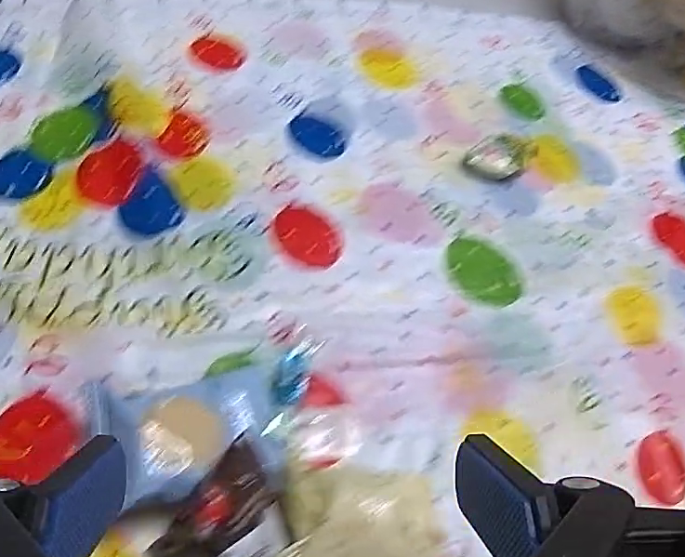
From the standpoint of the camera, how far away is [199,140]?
42.8 cm

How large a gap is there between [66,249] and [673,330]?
360 millimetres

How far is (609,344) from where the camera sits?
1.259 feet

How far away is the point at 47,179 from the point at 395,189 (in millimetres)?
212

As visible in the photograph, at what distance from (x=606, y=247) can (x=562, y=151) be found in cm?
9.6

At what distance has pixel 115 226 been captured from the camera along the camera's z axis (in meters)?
0.37

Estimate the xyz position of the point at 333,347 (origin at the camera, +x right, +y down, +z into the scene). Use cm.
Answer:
(-0.5, 3.4, 34.9)

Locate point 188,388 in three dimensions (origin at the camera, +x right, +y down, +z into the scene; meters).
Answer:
(-0.066, 0.047, 0.293)

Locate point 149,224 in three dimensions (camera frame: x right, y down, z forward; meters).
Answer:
(-0.106, -0.030, 0.372)

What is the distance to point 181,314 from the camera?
1.121 feet

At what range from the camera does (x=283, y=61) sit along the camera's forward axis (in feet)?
1.64

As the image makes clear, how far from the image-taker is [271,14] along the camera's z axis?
54.0cm

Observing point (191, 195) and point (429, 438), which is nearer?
point (429, 438)

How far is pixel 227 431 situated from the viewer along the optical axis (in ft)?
0.93

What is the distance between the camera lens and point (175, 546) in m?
0.26

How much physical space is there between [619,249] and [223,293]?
0.26 metres

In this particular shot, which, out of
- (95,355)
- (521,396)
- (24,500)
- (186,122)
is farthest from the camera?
(186,122)

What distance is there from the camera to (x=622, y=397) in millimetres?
361

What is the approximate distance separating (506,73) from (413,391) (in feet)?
1.05

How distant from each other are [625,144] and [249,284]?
333 mm

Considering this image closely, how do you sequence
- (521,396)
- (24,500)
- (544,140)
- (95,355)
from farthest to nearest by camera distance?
(544,140)
(521,396)
(95,355)
(24,500)

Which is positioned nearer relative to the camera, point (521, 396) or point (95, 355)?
point (95, 355)

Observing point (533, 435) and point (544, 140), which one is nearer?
point (533, 435)
